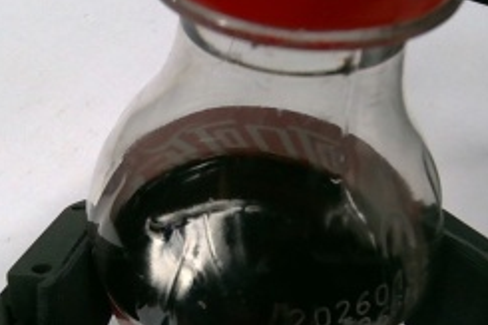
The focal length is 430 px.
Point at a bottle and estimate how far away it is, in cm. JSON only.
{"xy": [263, 202], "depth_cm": 6.5}
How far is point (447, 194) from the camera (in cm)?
26.0
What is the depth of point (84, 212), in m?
0.10
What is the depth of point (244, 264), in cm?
6.6
